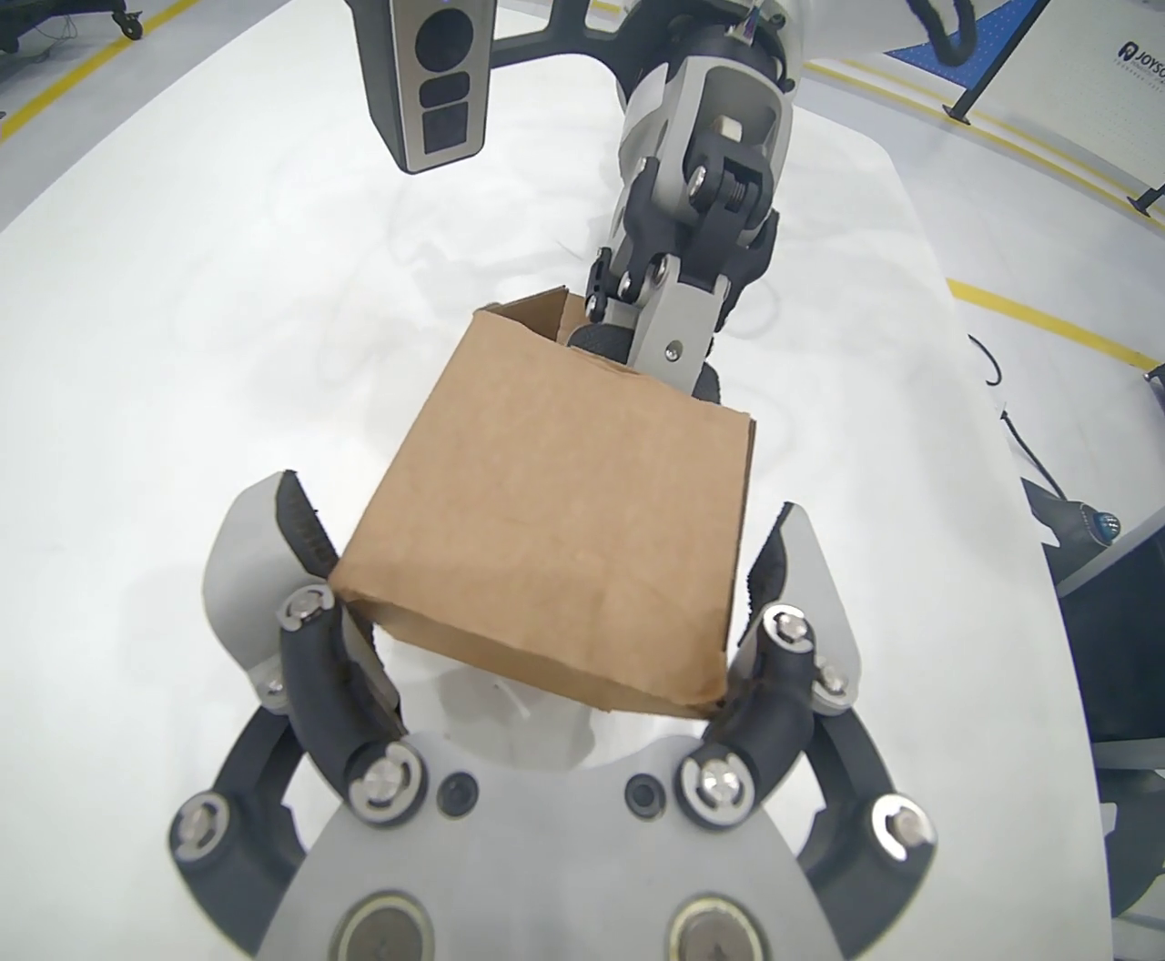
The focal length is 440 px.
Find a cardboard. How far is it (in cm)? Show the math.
Location: (548, 531)
Opposite edges: (413, 427), (730, 602)
Span in pixels = √((730 - 413)² + (602 - 427)²) = 362 px
Actual span ≈ 8.0 cm
Distance from the camera = focal length · actual span / span in pixels = 440 · 8.0 / 362 = 9.7 cm
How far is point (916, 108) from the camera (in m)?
2.11
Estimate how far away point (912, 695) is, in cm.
18.0
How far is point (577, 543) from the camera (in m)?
0.09
